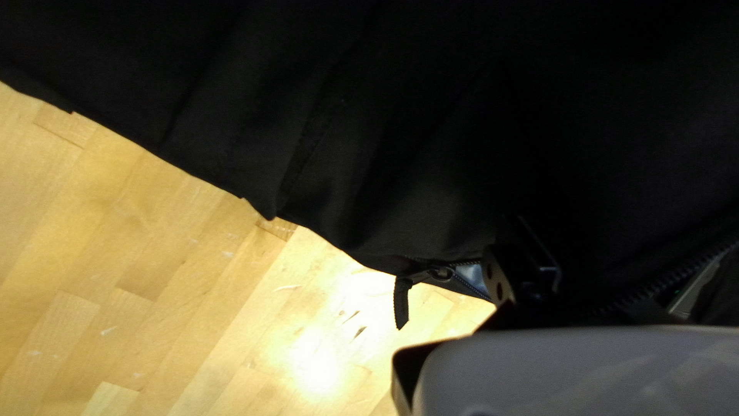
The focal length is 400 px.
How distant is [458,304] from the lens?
0.382 m

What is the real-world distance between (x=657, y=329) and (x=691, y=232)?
0.159 feet

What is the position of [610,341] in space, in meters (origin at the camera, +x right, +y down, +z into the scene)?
(0.048, 0.025, 0.079)

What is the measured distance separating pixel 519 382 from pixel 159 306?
0.288m

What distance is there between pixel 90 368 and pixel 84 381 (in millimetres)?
12

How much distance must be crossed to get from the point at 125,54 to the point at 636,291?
0.230 metres

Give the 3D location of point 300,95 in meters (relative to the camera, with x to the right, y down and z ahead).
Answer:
(-0.032, -0.057, 0.192)

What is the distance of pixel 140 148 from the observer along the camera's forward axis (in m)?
0.257

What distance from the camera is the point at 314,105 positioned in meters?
0.192

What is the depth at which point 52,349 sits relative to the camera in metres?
0.282

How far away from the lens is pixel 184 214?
0.914ft

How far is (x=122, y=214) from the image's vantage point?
0.267 metres

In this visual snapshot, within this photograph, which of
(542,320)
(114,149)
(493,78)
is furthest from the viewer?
(114,149)

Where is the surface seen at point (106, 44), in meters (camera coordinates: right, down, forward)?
(-0.125, -0.082, 0.194)

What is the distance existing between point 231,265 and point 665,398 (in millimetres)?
279

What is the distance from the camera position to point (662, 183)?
0.113 meters

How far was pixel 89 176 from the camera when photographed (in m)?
0.254

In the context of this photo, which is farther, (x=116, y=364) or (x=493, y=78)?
(x=116, y=364)

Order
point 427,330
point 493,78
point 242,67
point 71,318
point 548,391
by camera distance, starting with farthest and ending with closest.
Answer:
point 427,330, point 71,318, point 242,67, point 493,78, point 548,391

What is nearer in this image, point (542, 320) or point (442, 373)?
point (442, 373)

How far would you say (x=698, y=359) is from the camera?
0.074 m

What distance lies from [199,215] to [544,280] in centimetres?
23.6

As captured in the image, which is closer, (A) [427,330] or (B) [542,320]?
(B) [542,320]
